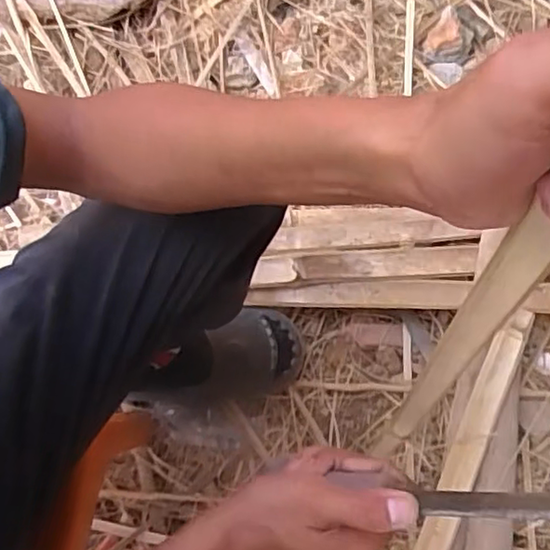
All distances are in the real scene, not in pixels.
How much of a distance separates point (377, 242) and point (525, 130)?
752 mm

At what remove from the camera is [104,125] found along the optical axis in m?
0.37

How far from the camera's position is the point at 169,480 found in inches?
34.54

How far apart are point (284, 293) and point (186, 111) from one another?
594 mm

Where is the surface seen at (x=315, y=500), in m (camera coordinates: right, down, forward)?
(0.026, 0.137, 0.393)

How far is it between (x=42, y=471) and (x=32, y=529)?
1.74 inches

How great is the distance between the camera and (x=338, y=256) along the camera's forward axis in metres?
0.91

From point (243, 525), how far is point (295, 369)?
0.49m

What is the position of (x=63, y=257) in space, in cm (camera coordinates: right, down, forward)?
(-16.9, -1.6, 50.0)

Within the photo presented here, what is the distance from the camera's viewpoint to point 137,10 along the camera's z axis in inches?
41.66

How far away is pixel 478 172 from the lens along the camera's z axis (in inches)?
7.34

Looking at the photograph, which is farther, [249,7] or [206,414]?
[249,7]

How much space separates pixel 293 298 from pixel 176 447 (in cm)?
26.3

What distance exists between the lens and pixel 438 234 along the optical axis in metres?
0.91

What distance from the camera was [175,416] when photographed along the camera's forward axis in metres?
0.89

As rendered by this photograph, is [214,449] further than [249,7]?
No

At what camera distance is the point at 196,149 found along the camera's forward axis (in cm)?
32.3

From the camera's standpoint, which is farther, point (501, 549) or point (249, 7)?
point (249, 7)

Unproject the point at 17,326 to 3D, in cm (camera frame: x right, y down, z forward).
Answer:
(-21.1, 4.0, 51.6)

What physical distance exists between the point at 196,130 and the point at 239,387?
22.69 inches

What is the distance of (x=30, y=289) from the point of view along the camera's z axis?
1.673ft
